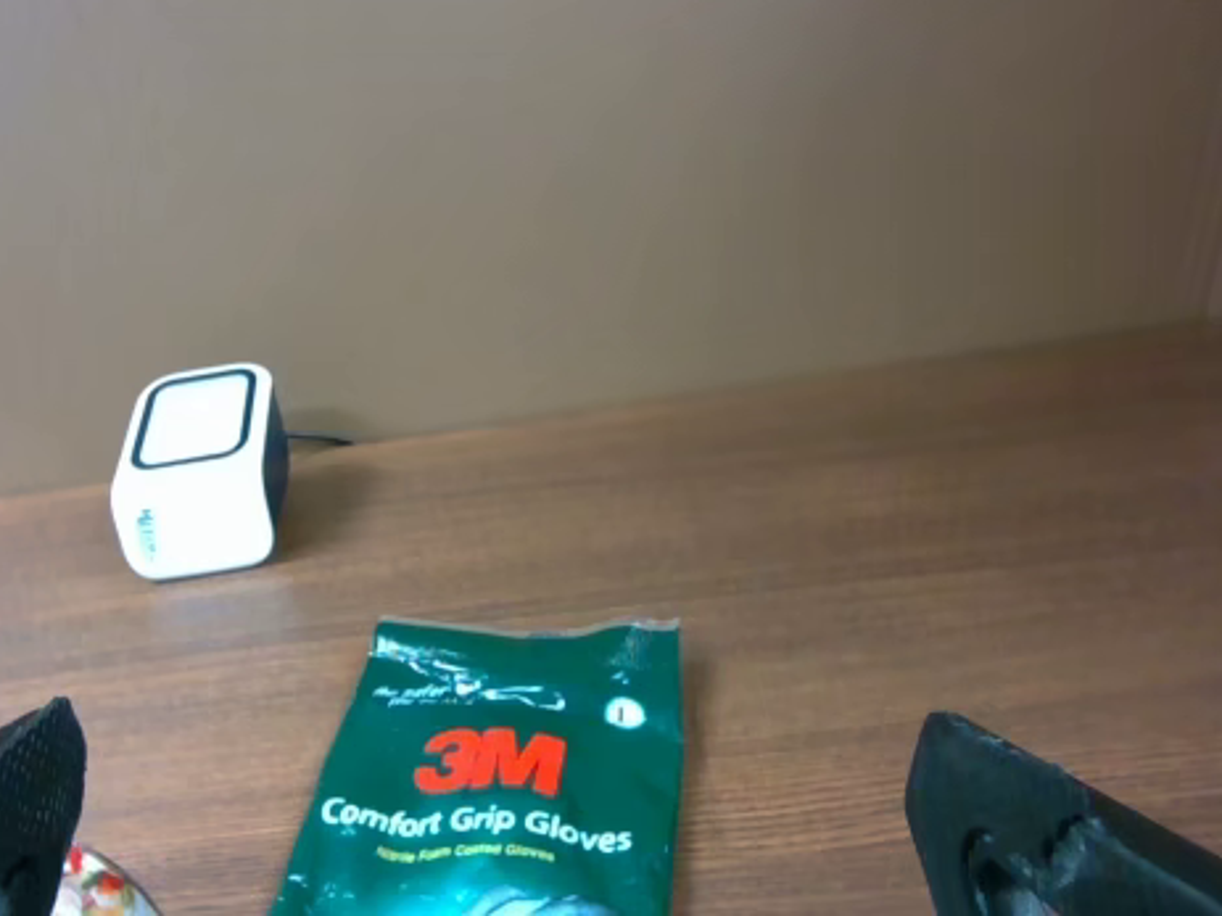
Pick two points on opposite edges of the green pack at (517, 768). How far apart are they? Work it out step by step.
Actual span ≈ 13.4 cm
Edge pixels: (323, 768), (679, 768)
Span in the image = 679 − 323 = 356 px
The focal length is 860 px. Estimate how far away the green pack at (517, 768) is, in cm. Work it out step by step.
Distance from the camera = focal length × actual span ÷ span in the image = 860 × 13.4 ÷ 356 = 32.4 cm
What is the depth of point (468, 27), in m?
0.526
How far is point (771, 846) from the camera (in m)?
0.288
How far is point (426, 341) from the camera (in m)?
0.612
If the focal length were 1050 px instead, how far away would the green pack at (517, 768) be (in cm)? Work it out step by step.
Distance from the camera = focal length × actual span ÷ span in the image = 1050 × 13.4 ÷ 356 = 39.5 cm
